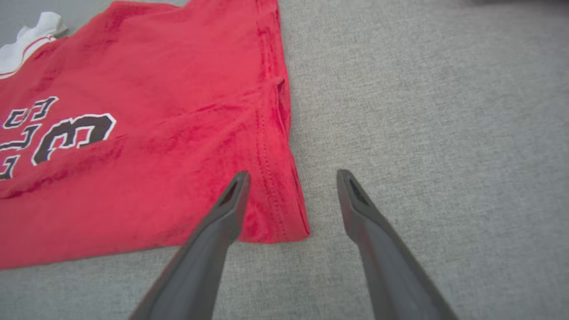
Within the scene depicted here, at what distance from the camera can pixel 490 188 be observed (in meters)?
0.112

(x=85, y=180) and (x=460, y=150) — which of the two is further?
(x=85, y=180)

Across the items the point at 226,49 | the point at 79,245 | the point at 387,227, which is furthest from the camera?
the point at 226,49

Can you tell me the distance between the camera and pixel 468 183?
0.115 m

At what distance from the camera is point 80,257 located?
138 mm

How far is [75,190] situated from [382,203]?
8.09 inches

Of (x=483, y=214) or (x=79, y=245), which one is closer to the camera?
(x=483, y=214)

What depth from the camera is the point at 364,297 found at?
109mm

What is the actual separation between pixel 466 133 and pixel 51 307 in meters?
0.284

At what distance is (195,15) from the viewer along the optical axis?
195 millimetres

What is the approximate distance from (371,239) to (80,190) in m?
0.190

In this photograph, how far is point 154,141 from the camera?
0.147m

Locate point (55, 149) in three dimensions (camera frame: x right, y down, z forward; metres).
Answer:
(-0.182, -0.008, 0.166)

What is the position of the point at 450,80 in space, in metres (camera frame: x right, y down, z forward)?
(0.106, -0.050, 0.136)

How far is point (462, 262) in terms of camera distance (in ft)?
0.346

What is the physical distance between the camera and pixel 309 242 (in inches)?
4.71

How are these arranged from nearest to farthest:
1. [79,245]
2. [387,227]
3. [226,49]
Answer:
[387,227] < [79,245] < [226,49]

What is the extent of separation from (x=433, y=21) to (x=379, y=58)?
0.054m

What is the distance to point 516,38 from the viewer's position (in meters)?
0.140

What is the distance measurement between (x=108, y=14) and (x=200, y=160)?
190 millimetres

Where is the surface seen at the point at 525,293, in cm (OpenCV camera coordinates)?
(11.5, 6.4, 9.7)

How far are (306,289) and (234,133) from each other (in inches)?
3.87

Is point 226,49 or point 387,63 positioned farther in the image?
point 226,49
